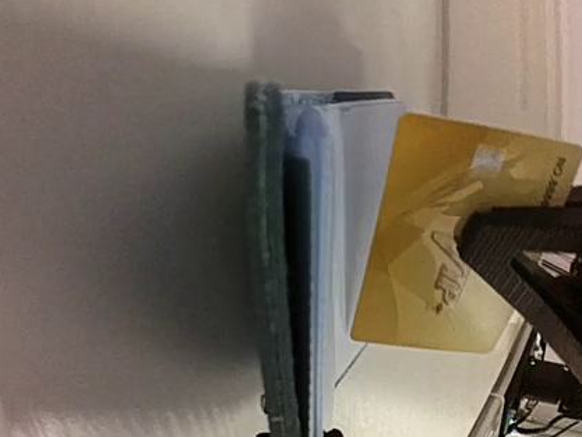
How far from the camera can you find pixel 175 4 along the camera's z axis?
0.11 m

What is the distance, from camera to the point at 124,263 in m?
0.11

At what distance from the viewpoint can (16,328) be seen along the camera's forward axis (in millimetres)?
85

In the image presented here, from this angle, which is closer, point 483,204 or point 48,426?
point 48,426

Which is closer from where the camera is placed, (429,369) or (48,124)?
(48,124)

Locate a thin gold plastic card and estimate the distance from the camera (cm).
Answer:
[415,245], 13.4 cm

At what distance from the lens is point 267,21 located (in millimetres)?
133

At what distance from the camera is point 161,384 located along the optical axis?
118 mm

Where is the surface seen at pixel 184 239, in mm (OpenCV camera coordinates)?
(-27, 5, 119)

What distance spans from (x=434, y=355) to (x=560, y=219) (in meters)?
0.20

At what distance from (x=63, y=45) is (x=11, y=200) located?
1.30 inches

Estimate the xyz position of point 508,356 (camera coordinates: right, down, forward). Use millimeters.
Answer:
(298, 191, 590)

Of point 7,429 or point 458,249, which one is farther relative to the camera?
point 458,249

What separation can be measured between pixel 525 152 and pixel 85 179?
0.369ft

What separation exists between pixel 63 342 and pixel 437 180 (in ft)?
0.34

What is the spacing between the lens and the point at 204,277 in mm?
127

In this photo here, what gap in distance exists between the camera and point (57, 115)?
0.09m

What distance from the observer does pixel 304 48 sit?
150 millimetres
